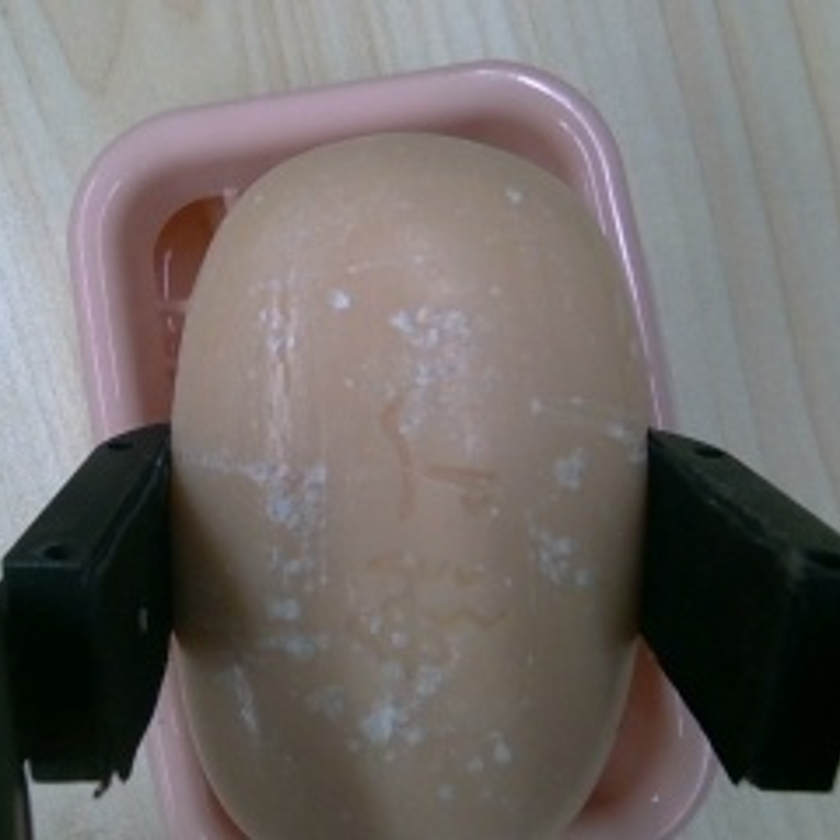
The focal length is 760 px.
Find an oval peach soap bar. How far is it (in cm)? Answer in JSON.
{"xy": [414, 383], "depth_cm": 7.0}
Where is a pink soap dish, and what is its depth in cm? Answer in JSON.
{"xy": [166, 180], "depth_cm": 11.4}
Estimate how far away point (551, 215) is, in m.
0.077
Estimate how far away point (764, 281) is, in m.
0.147
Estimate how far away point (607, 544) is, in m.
0.075
